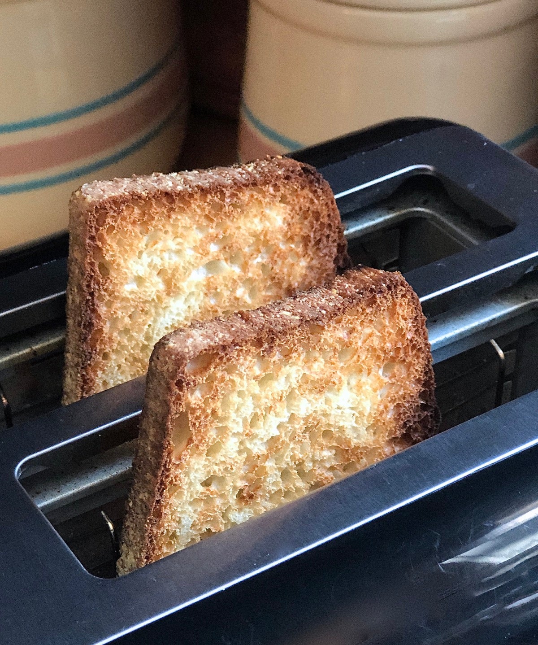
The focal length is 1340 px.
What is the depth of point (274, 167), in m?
0.451
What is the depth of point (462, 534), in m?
0.387
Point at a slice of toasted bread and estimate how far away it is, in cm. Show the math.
Pixel: (275, 407)
Opposite edges: (127, 506), (422, 315)
Span in the image = √((422 - 127)² + (506 - 315)²) = 351 px
True span ≈ 10.5 cm
Distance = focal length · true span / span in the image = 1340 · 10.5 / 351 = 40.1 cm
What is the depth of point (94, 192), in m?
0.425
